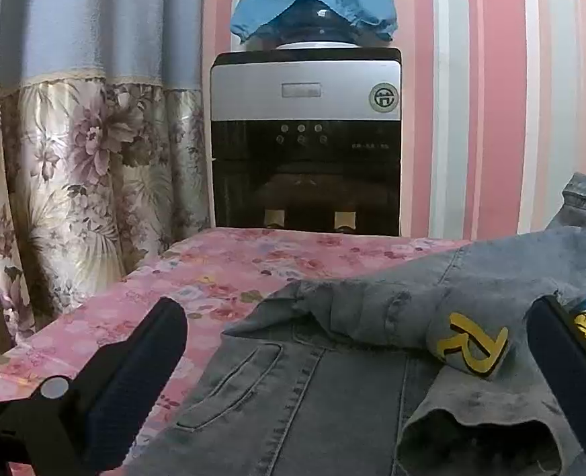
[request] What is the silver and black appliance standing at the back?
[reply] It looks like a water dispenser.
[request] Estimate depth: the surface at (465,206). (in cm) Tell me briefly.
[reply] Estimated at 100.4 cm.
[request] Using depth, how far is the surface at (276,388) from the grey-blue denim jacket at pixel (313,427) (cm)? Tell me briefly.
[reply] Approximately 4.5 cm.
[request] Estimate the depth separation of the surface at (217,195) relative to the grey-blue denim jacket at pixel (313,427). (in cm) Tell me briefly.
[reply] By about 55.9 cm.
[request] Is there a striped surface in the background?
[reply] Yes, there is.
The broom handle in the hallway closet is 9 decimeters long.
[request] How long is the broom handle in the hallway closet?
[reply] 9 decimeters
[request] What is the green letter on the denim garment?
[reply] The letter is yellow, not green.
